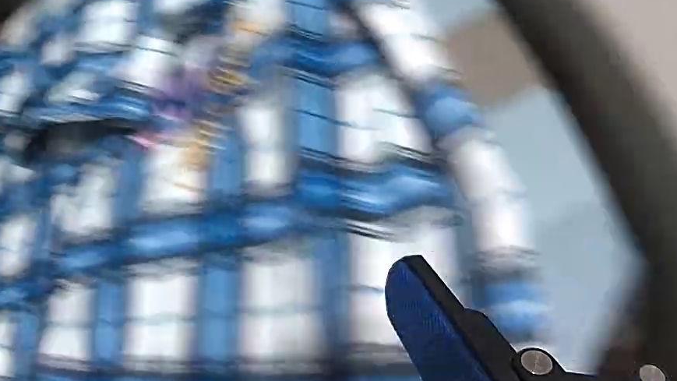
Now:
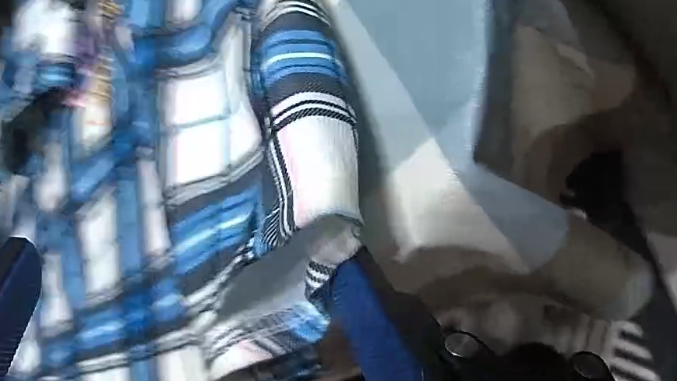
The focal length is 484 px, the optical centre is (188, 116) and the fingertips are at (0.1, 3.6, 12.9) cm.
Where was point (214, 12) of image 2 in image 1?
[408, 188]
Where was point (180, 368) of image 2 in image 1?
out of view
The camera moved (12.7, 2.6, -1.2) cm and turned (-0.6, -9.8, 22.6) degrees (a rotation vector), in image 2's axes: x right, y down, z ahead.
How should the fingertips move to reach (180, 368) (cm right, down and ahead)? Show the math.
In image 1: out of view, so can't triangulate
Estimated depth ≈ 18.2 cm
Right of the camera ≈ -0.4 cm
Down from the camera ≈ 10.5 cm
From the fingertips = (right, down, depth) − fingertips = (-0.4, 10.5, 18.2) − (0.1, 3.6, 12.9) = (-0.5, 6.9, 5.3) cm
Between the fingers? no
